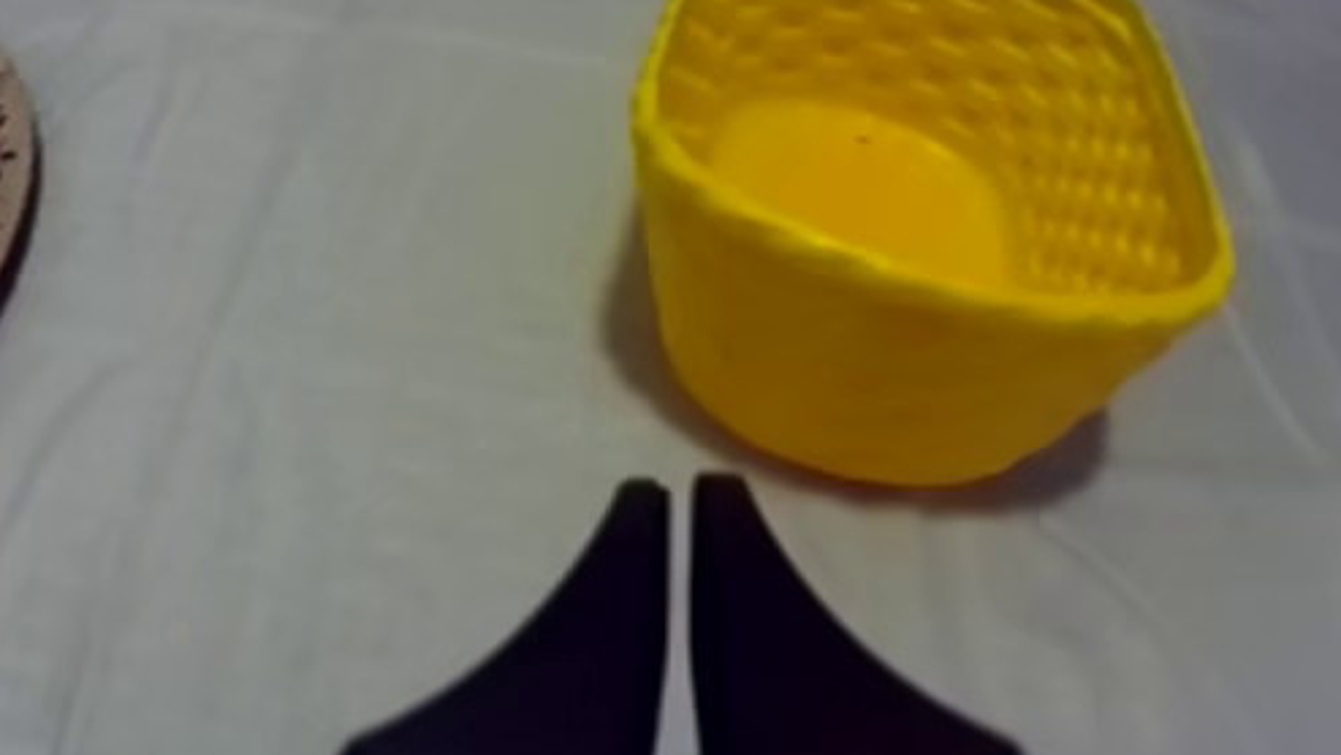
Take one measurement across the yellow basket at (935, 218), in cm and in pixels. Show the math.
Actual size ~ 16.1 cm
Edge pixels: (637, 98), (1211, 306)
Size in pixels = sqrt((1211 - 637)**2 + (306 - 98)**2) = 611 px
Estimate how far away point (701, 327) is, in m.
0.289
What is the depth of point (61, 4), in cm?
38.9
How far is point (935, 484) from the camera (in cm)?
31.8
